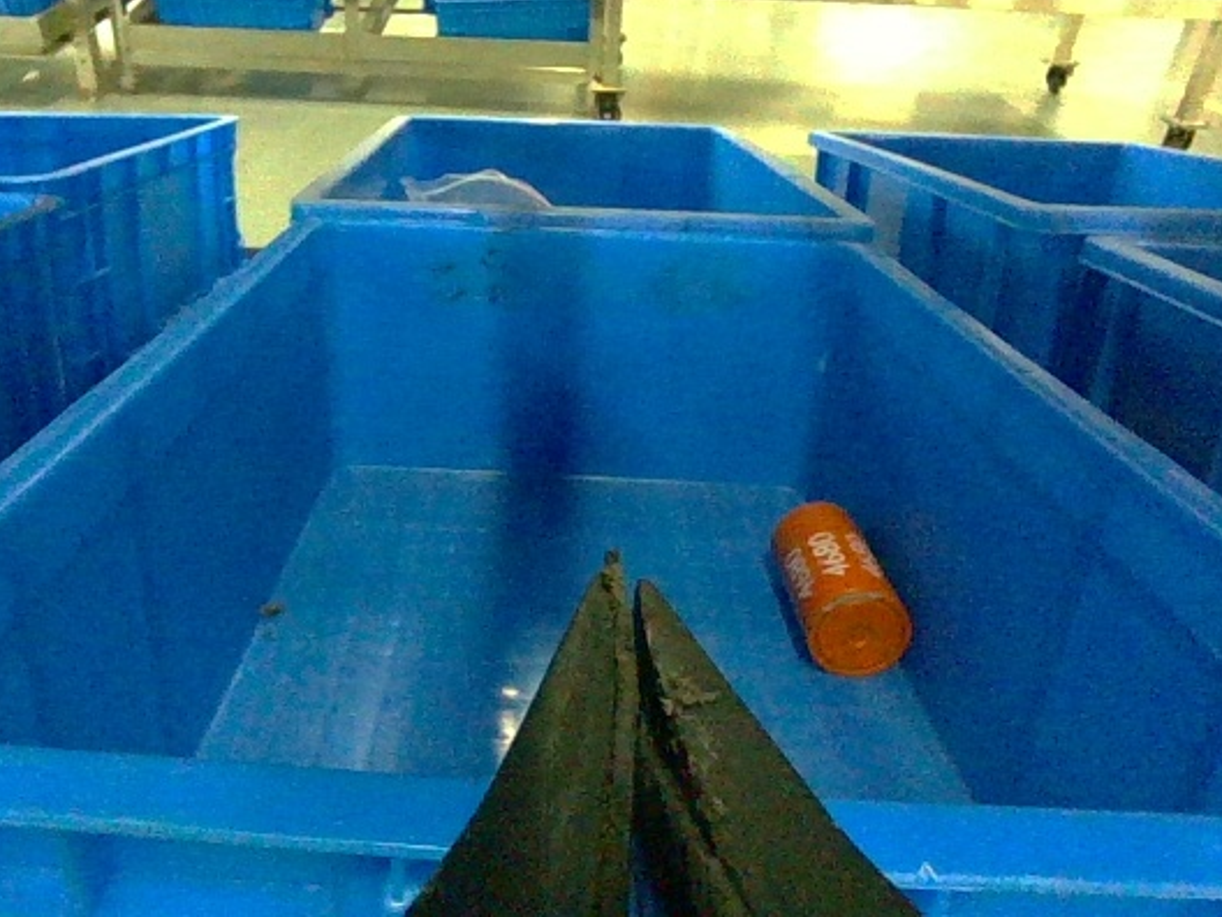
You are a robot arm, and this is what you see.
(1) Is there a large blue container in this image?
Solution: yes
